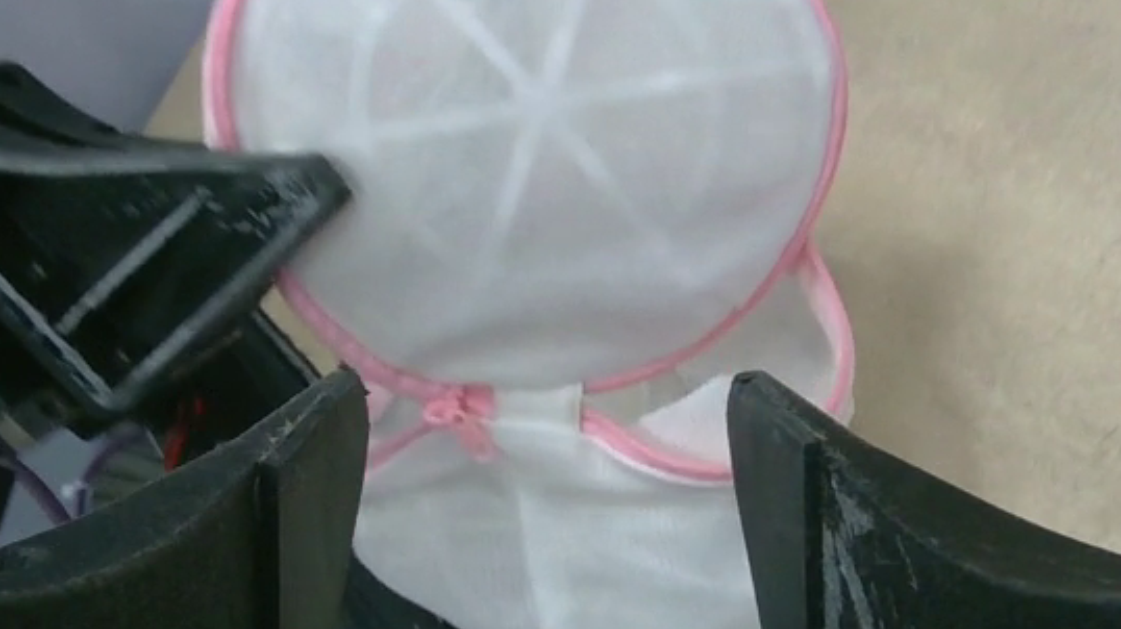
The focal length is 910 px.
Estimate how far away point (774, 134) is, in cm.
22.7
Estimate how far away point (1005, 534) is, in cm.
8.2
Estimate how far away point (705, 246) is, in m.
0.230
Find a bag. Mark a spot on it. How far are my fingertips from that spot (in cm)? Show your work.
Where the fingertips would meet: pixel (547, 389), depth ≈ 15.0 cm
Bag: pixel (517, 26), depth ≈ 21.7 cm
Forward = object depth - fingertip depth = 21.7 - 15.0 = 6.7 cm
Right of the fingertips ≈ -0.8 cm
Down from the fingertips ≈ -8.0 cm
Total distance = sqrt(forward^2 + right^2 + down^2) = sqrt(6.7^2 + (-0.8)^2 + (-8.0)^2) = 10.5 cm
